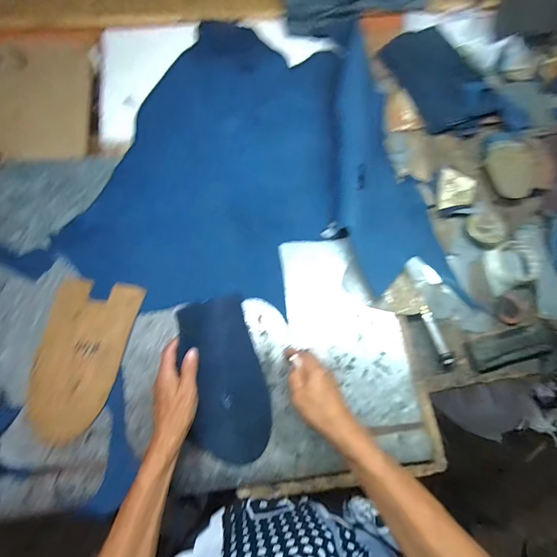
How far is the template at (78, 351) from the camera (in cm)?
54.1
